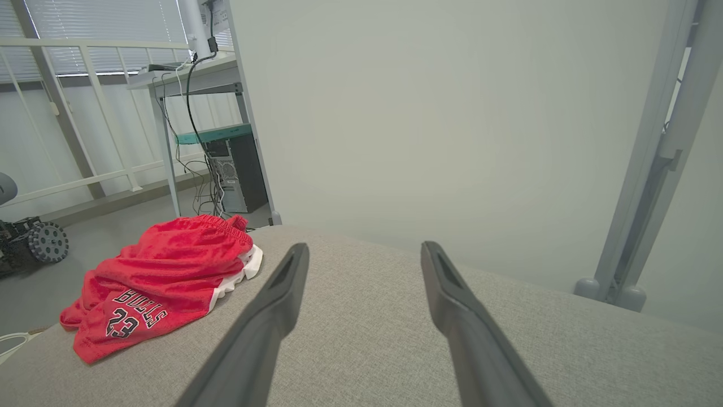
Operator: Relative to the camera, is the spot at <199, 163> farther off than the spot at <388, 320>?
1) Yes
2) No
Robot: 1)
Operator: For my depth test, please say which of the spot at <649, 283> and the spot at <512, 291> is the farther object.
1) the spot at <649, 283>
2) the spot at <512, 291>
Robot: 1)
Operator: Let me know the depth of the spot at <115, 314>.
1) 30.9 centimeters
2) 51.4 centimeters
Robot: 1)
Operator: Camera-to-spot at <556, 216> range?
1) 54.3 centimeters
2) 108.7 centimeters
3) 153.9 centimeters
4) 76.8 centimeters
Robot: 1)
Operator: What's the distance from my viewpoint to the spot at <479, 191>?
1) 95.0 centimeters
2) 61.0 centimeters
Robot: 2)
